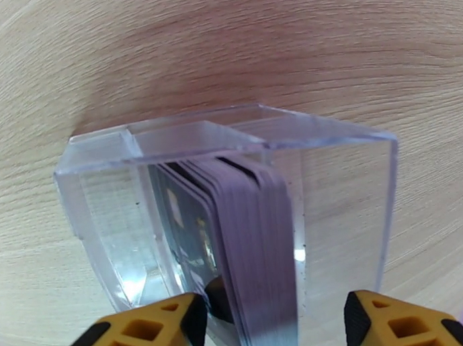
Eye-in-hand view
Input: Side offset from my fingertips to the credit cards @ (259, 245)?
Output: 0.6 cm left.
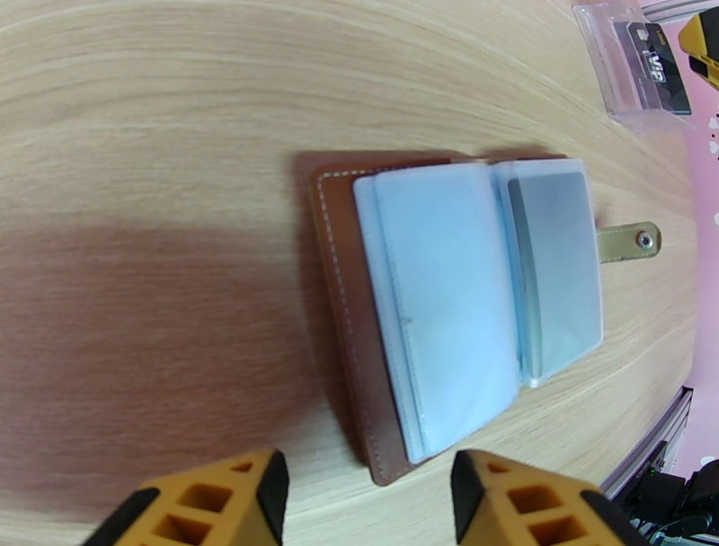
Input: Side offset from my fingertips to the brown card holder @ (458, 305)?
Output: 3.0 cm right.
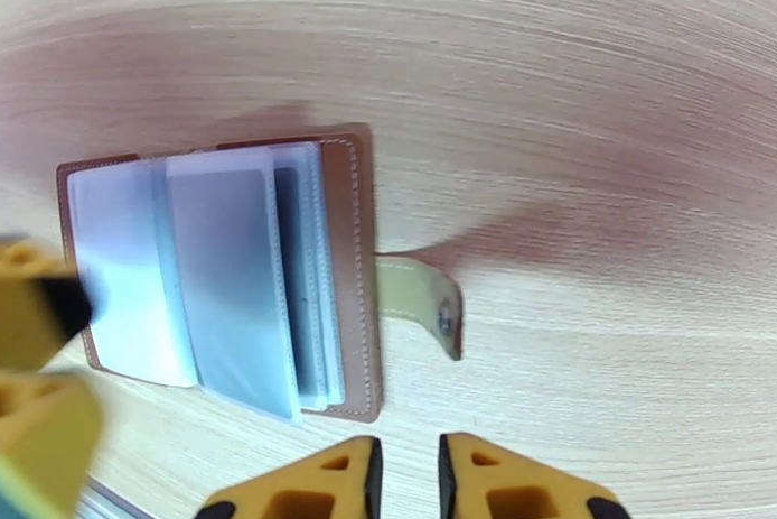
Input: Side offset from my fingertips to the card holder @ (222, 270)?
Output: 6.7 cm left.
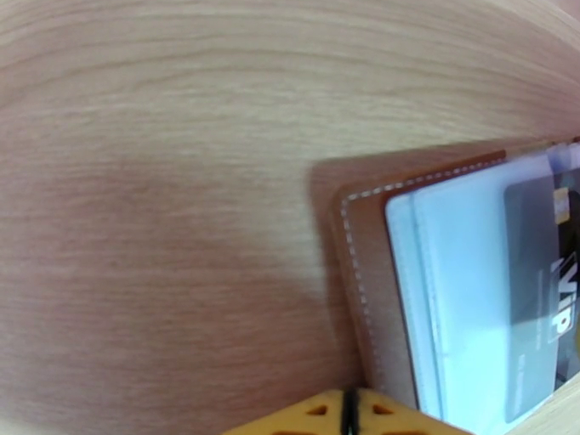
Input: Side offset from my fingertips to the card holder @ (375, 300)?
Output: 0.5 cm right.
